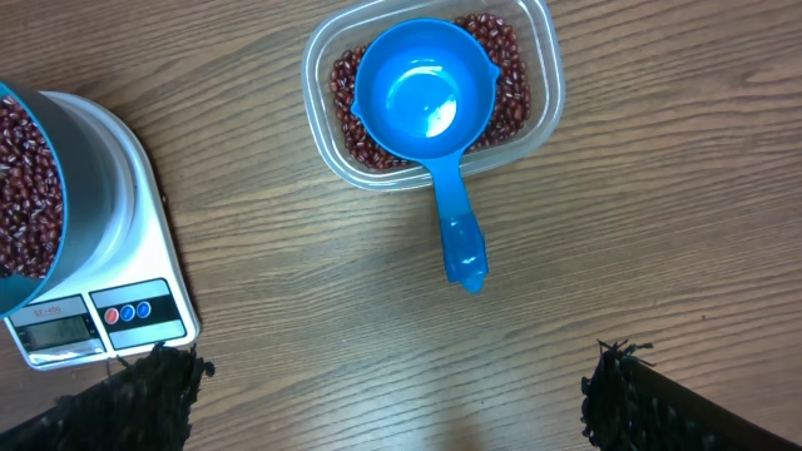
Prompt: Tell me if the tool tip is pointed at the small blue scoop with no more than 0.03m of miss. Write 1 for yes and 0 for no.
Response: 0

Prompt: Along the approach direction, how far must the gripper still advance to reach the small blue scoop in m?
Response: It's 0.240m.

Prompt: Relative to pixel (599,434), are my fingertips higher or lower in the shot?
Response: The fingertips are higher in the shot.

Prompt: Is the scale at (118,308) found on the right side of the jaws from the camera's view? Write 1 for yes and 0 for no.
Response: 0

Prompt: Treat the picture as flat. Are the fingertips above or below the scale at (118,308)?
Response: In the picture, the fingertips are below the scale at (118,308).

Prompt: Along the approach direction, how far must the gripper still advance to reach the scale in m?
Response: 0.202m from the fingertips.

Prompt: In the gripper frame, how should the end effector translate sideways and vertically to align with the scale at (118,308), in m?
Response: Shift 0.233m to the left and 0.132m down.

